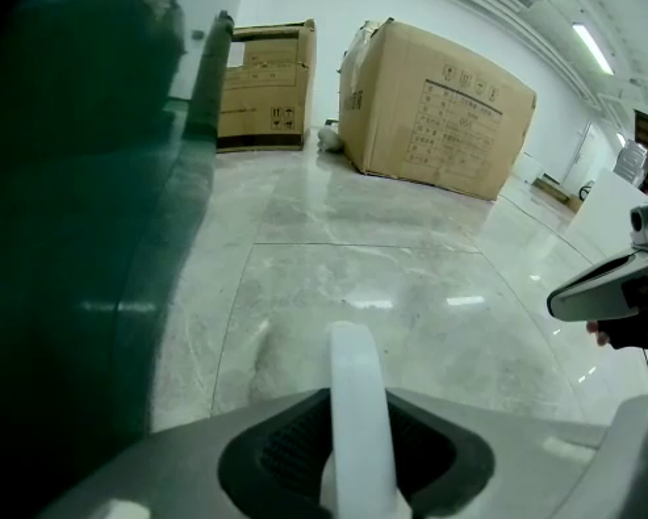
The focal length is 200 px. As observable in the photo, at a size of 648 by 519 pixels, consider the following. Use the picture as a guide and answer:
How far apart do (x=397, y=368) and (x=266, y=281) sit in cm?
16.2

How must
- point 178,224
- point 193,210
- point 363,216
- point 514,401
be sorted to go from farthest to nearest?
point 363,216 > point 193,210 > point 178,224 > point 514,401

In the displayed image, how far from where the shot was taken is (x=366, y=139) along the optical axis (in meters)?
0.520

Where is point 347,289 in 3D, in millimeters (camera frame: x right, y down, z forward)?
(26, 33, 216)

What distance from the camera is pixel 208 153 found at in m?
0.311

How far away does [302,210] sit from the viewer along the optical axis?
1.181 ft

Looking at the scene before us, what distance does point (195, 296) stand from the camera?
197mm

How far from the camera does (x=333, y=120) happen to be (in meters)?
2.478

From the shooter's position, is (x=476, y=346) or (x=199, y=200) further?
(x=199, y=200)

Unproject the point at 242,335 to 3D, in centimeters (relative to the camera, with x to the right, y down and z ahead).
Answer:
(-7.5, 6.6, 16.5)

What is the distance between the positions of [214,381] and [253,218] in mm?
257

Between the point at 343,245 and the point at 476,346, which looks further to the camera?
the point at 343,245

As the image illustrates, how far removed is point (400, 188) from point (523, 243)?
365mm

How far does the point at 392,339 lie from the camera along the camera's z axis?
168 millimetres

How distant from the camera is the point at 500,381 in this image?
12.7cm

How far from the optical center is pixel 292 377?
0.455ft

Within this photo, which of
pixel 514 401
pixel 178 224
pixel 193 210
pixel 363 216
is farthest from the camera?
pixel 363 216

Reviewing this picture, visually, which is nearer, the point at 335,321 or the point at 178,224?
the point at 335,321

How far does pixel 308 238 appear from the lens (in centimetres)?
28.9

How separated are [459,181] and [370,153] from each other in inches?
12.56

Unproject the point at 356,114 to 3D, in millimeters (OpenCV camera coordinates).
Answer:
(93, -466, 577)

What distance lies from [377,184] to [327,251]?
13.68 inches

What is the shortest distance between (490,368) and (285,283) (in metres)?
0.237
